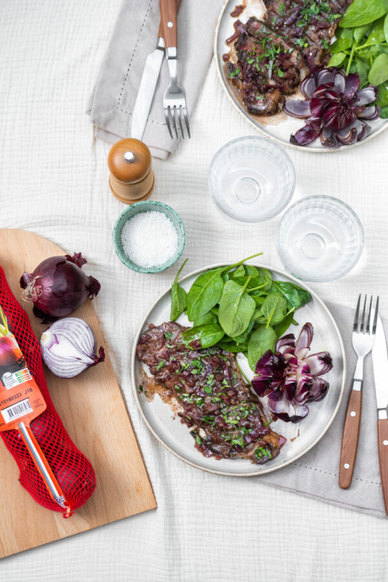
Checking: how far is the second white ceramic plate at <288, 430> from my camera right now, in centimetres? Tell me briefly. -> The depth is 78.7 cm.
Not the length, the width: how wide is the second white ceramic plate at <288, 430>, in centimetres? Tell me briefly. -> It measures about 23.7 cm.
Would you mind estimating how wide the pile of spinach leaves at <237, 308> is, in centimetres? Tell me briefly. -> I'd say 14.8 cm.
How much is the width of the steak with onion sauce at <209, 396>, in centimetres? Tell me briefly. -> I'd estimate 8.5 cm.
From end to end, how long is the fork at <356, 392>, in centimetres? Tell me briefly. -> Estimated 21.4 cm.
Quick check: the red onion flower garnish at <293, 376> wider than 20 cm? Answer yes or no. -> No
